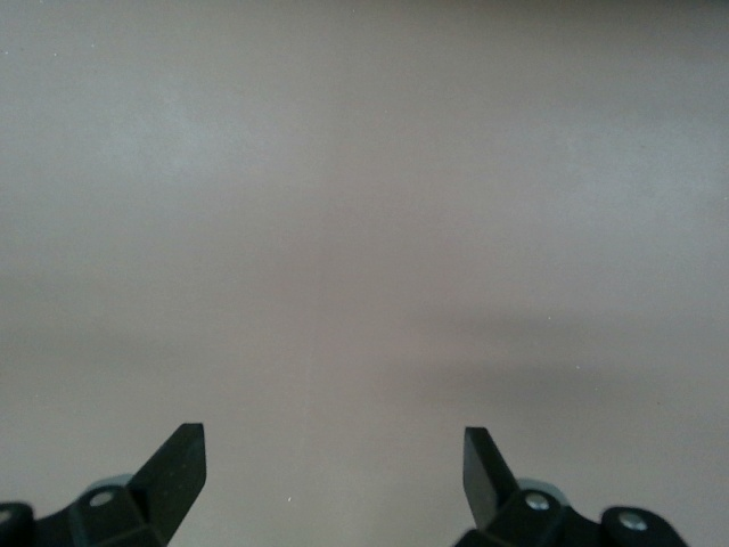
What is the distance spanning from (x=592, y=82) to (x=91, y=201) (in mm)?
625

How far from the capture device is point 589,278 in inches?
22.15

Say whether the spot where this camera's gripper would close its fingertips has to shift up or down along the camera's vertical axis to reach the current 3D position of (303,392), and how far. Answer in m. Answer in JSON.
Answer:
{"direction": "down", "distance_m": 0.094}

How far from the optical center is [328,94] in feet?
1.710

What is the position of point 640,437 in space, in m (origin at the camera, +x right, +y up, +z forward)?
(0.374, -0.221, 0.597)

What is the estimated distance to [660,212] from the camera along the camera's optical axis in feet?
1.810

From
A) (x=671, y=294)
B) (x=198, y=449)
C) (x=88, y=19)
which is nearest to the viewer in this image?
(x=198, y=449)

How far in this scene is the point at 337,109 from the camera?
20.64 inches

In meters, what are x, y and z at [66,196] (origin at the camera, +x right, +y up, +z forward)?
(-0.367, 0.096, 0.532)

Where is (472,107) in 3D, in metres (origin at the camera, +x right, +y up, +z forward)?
(0.126, 0.201, 0.528)

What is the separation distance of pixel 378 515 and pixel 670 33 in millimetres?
715

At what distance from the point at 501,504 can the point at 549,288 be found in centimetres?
49.6

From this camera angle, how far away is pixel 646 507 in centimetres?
61.2

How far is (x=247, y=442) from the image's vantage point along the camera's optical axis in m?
0.587

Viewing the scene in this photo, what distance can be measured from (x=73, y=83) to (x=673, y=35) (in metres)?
0.712

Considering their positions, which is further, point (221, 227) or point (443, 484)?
point (443, 484)

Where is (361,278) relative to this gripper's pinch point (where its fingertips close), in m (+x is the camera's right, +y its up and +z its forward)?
(0.004, 0.056, 0.392)

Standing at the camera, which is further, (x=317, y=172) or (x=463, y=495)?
(x=463, y=495)

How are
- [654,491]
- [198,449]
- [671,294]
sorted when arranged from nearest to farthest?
[198,449], [671,294], [654,491]

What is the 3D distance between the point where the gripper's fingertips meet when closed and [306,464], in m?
0.477

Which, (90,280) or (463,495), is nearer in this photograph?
(90,280)

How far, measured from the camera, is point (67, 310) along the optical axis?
21.79 inches

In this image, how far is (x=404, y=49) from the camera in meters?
0.516

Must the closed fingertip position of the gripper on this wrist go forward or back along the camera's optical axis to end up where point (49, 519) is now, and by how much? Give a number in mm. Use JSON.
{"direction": "back", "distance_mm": 60}

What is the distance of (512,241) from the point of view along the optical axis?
0.553 m

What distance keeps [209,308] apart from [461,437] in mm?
374

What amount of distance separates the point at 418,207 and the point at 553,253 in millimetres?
181
